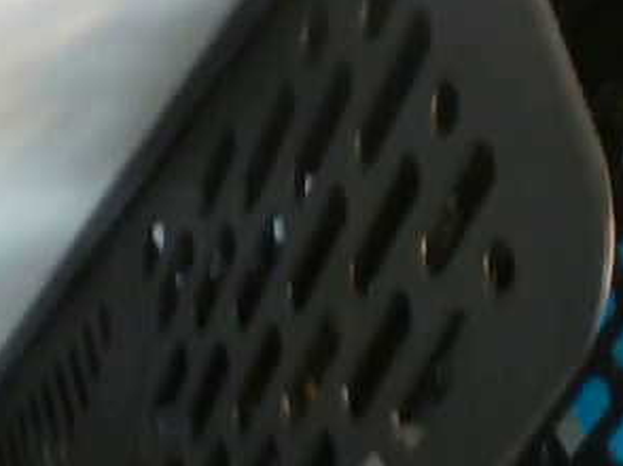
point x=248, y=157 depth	24.6 centimetres
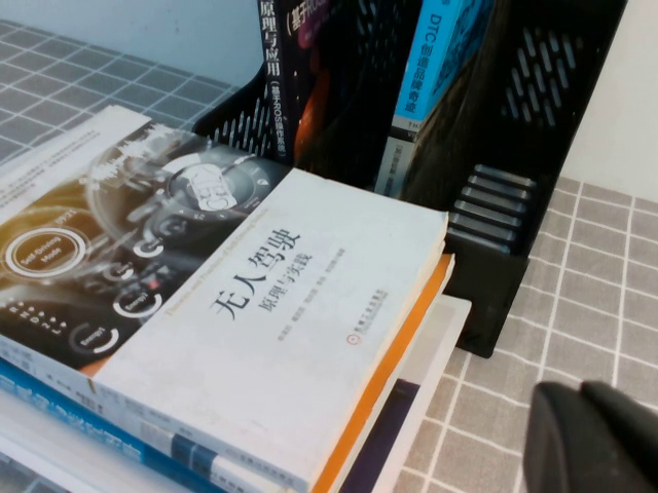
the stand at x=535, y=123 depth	59.5 centimetres
